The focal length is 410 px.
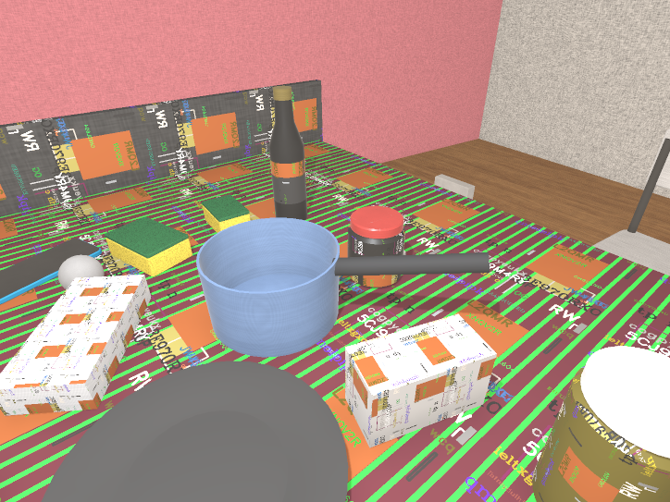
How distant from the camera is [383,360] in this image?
0.38 metres

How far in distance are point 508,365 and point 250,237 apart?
36.3cm

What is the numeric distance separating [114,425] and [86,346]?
0.10 m

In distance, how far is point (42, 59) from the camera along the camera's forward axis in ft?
6.70

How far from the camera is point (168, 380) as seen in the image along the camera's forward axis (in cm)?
43.2

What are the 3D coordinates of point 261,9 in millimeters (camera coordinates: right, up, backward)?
(-440, 1452, -2481)

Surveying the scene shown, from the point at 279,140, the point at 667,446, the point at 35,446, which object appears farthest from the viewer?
the point at 279,140

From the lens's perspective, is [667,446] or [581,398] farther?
[581,398]

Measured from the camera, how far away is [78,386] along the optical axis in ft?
1.33

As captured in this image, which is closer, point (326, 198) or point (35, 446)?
point (35, 446)

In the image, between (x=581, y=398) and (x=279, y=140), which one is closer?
(x=581, y=398)

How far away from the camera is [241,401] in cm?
42.1

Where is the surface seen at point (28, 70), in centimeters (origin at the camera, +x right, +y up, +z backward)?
(-149.5, 88.0, -203.2)

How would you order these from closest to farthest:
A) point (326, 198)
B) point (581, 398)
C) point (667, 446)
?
point (667, 446)
point (581, 398)
point (326, 198)

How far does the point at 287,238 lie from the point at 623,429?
0.43m

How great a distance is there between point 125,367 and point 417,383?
0.33 metres

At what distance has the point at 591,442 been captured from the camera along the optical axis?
26.5 cm

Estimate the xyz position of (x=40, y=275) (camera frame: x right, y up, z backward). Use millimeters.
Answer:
(-432, -35, -613)

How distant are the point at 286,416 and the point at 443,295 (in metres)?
0.28

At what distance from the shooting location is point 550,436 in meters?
0.32

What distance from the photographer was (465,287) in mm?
589

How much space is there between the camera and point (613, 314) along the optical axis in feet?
1.75

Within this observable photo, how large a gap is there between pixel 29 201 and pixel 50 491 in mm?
663
